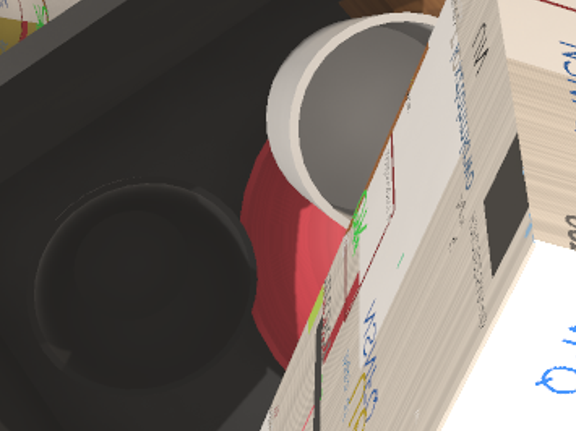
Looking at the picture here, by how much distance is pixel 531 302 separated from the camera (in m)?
0.345

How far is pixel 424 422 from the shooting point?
0.382 metres

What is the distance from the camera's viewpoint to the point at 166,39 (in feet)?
2.116

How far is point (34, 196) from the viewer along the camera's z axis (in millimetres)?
747

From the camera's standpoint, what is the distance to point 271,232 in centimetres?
70.9

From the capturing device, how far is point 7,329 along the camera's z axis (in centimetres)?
75.3

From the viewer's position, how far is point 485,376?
0.358 meters

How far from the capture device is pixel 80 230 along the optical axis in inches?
26.91
